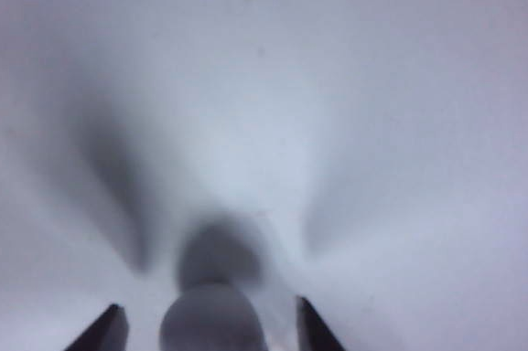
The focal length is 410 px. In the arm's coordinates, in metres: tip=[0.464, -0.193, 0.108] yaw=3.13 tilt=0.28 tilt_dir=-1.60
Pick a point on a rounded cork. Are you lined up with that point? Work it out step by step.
Rounded cork: pixel (210, 330)
Where the gripper would land: (211, 304)
Error right in the image: about 0.000 m
Error up in the image: about -0.004 m
Image right, in the arm's axes = (cos(yaw), sin(yaw)) = (cos(3.13), sin(3.13)) = (-1.000, 0.012)
Image up, in the arm's axes = (-sin(yaw), cos(yaw)) = (-0.012, -1.000)
Move = error right * image right + error up * image up = 0.000 * (-1.000, 0.012) + (-0.004) * (-0.012, -1.000) = (0.000, 0.004) m
Goal = tip + move = (0.464, -0.193) + (0.000, 0.004) = (0.464, -0.189) m
Length of the move = sqrt(0.000^2 + 0.004^2) = 0.004 m
Lined up (within 0.02 m)? 0.004 < 0.02, so yes
